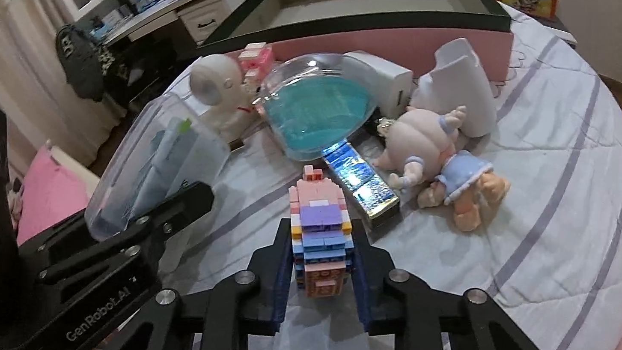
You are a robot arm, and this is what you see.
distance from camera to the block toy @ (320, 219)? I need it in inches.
3.9in.
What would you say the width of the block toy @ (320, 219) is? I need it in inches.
0.9in.
